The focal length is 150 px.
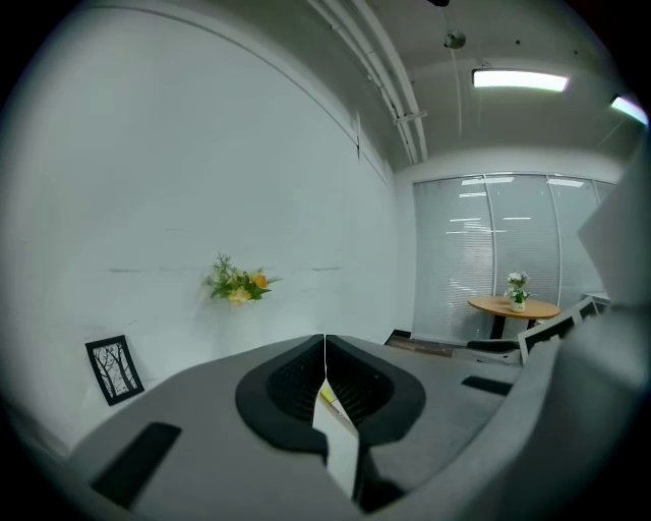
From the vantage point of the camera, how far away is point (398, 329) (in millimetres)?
2188

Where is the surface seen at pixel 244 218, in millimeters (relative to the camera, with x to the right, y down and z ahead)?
(-278, -148, 488)

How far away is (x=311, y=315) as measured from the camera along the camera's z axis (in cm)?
75.0

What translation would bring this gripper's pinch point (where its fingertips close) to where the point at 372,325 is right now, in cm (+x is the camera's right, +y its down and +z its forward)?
(46.4, 58.2, 130.7)

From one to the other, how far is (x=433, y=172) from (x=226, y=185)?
2.762 m

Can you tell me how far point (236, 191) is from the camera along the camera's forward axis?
0.458 meters

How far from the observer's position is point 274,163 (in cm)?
56.7

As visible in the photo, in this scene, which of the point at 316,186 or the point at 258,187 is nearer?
the point at 258,187

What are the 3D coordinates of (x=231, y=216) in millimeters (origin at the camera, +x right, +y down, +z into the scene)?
(-307, -147, 450)

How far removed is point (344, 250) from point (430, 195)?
202.6 centimetres

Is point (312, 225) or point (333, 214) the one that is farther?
point (333, 214)

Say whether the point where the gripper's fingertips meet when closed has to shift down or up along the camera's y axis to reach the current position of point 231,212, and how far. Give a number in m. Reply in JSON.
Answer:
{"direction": "up", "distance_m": 0.214}

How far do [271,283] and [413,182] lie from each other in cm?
262.0

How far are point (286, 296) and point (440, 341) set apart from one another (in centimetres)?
249.1

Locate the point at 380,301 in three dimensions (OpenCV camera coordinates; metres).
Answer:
(0.607, 0.445, 1.585)

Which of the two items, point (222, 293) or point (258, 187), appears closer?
point (222, 293)

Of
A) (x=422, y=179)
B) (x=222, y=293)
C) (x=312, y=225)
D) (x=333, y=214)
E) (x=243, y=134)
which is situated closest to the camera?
(x=222, y=293)

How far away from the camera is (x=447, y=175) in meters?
1.798

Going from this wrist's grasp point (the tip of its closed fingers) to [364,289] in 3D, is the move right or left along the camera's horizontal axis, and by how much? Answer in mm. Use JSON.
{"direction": "right", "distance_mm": 321}

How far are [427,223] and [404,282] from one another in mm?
967

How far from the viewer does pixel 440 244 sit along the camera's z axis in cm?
191.6

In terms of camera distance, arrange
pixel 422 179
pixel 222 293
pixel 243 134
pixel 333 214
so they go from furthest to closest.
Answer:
pixel 422 179 > pixel 333 214 > pixel 243 134 > pixel 222 293

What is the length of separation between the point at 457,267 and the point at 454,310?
2.058 feet

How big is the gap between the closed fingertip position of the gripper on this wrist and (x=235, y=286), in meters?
0.361

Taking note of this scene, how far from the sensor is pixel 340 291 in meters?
0.950

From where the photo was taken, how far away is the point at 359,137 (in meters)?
1.241

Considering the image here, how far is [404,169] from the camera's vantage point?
2.197 m
